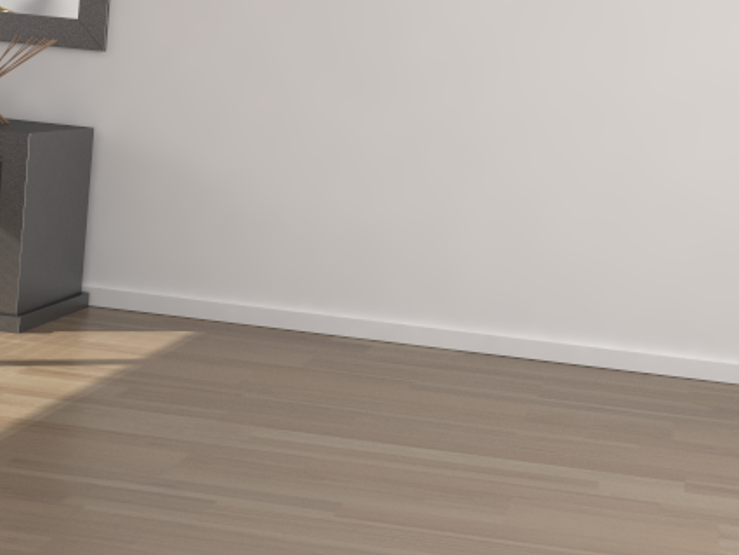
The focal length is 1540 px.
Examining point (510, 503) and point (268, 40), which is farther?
point (268, 40)

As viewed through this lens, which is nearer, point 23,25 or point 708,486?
point 708,486

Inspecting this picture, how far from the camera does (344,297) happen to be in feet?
16.9

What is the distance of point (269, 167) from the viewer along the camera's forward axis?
5132 mm

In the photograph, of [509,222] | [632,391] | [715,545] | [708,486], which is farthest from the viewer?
[509,222]

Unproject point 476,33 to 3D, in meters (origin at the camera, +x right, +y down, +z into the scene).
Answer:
(0.34, -0.79, 4.93)

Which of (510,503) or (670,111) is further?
(670,111)

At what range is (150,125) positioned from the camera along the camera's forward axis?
520 cm

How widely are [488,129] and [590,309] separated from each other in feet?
2.21

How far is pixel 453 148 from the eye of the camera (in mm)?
4995

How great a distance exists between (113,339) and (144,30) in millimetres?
1075

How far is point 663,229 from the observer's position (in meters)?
4.88

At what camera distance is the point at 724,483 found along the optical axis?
370 cm

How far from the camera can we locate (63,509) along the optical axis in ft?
10.3

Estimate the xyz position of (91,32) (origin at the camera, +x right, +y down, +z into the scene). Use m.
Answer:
(-0.93, -0.82, 5.18)

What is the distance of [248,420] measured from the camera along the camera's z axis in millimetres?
3939

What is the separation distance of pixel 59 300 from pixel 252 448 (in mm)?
1606

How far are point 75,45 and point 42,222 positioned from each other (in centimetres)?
69

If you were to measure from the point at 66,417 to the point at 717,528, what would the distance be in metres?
1.58

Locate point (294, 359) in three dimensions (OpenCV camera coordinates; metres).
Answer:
(-0.22, 0.25, 4.71)

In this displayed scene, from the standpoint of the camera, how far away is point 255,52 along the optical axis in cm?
509

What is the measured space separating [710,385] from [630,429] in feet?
2.48

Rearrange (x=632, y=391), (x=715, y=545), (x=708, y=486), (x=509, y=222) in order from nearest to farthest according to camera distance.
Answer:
(x=715, y=545), (x=708, y=486), (x=632, y=391), (x=509, y=222)
